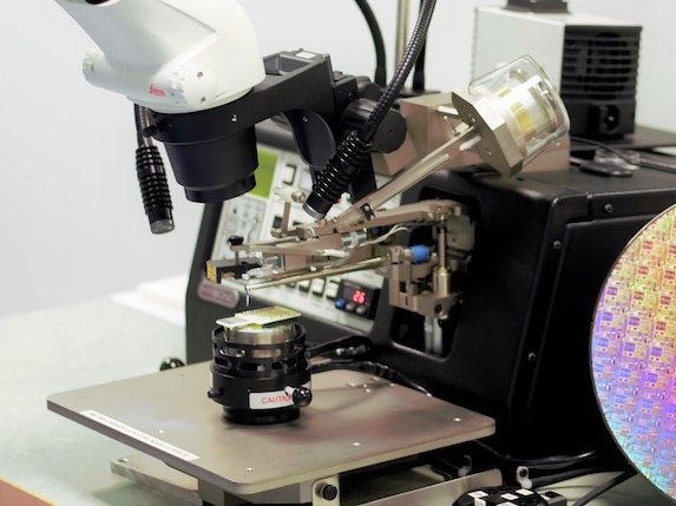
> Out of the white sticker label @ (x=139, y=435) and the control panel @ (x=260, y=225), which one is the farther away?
the control panel
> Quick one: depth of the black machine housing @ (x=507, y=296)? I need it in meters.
1.71 metres
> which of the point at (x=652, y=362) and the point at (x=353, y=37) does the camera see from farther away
the point at (x=353, y=37)
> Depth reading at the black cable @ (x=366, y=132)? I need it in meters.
1.63 metres
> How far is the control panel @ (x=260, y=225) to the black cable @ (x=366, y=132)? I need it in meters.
0.38 metres
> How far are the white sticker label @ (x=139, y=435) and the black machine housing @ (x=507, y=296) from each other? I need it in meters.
0.32 metres
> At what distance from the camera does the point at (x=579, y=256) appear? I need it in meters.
1.72 metres
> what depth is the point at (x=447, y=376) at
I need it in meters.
1.76 metres
